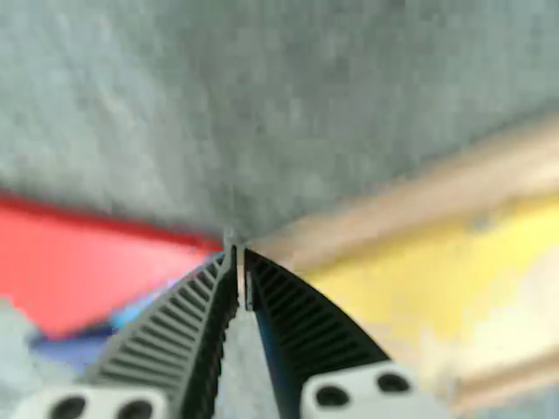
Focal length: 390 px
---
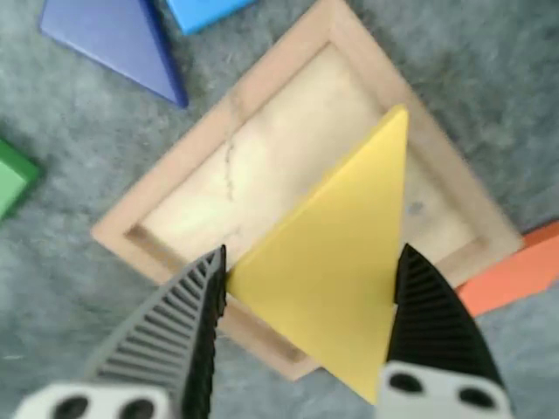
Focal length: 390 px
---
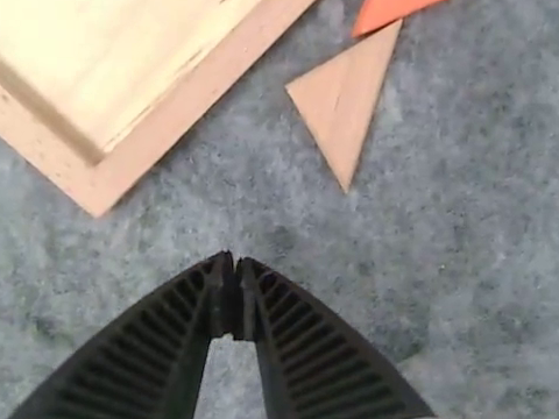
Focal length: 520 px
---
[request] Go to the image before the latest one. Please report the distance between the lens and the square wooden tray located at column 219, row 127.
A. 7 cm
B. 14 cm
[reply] B
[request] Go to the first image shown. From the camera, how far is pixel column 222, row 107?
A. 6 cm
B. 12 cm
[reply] B
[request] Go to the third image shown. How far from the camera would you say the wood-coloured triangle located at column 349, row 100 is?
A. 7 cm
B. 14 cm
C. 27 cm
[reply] B
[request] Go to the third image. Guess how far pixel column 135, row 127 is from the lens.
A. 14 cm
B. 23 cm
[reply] A
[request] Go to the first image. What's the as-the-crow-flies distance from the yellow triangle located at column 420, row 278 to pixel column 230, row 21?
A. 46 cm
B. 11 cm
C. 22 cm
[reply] B
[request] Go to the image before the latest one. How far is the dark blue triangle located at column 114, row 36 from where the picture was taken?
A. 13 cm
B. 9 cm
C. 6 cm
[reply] A
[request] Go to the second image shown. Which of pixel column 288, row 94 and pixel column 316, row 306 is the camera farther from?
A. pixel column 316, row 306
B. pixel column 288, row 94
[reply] B
